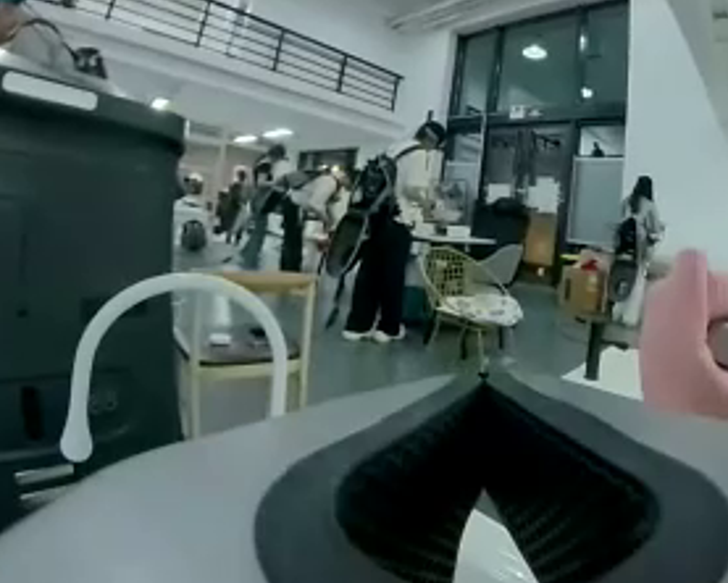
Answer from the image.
distance camera the point at (106, 153)
A rough figure will do. 0.6 m
The point at (495, 300) closer than the point at (679, 87)? Answer yes or no. yes
Determine whether the point at (647, 174) or the point at (290, 114) is closer to the camera. the point at (647, 174)
How much distance separates the camera from the point at (353, 59)? A rough figure will do. 6.2 m
